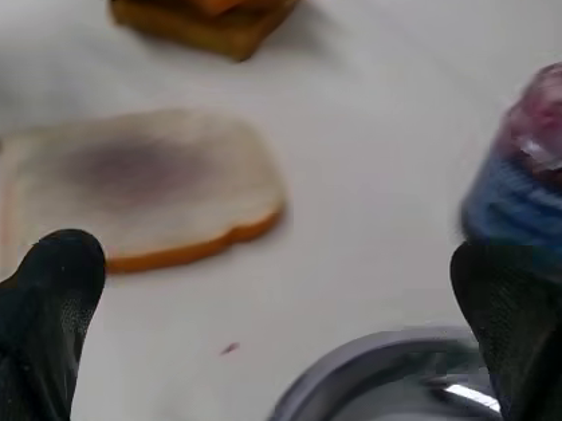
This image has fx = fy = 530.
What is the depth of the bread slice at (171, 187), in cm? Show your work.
True size ≈ 13.2 cm
Endpoints: (1, 207), (279, 175)
Size in pixels = √((279 − 1)² + (207 − 175)²) = 280 px
Distance = focal length × true size / size in pixels = 530 × 13.2 / 280 = 25.0 cm
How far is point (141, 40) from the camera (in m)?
0.377
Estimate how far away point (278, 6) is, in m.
0.370
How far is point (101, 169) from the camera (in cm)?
25.6
